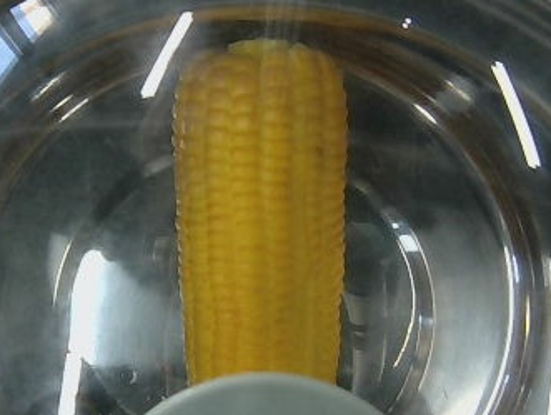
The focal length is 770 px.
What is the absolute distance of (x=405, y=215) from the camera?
0.890ft

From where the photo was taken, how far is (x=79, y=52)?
190 mm

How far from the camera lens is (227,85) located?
0.695ft

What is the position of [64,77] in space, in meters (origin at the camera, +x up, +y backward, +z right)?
(0.033, -0.196, -0.054)

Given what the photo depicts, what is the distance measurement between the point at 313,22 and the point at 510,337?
0.436ft

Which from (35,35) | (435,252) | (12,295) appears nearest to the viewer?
(35,35)

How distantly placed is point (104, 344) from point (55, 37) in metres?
0.126

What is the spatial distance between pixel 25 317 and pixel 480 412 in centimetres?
16.0

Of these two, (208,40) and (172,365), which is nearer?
(208,40)

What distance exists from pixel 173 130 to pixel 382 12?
0.237 ft

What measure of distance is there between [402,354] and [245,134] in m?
0.115

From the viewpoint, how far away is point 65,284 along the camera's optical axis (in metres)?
0.262

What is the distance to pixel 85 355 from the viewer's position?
0.880 ft

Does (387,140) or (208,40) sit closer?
(208,40)

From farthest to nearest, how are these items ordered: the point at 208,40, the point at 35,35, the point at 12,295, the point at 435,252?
the point at 435,252 > the point at 12,295 > the point at 208,40 > the point at 35,35

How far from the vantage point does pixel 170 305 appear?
273 millimetres

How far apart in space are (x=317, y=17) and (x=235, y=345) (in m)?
0.095

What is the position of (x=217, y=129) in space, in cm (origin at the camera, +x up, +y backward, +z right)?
(2.1, -21.3, -1.6)

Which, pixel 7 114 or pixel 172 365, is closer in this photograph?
pixel 7 114

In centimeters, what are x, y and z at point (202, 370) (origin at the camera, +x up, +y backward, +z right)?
(-5.0, -23.1, -2.2)

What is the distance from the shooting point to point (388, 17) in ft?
0.611

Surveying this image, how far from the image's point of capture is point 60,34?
181 millimetres

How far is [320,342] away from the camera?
0.755ft
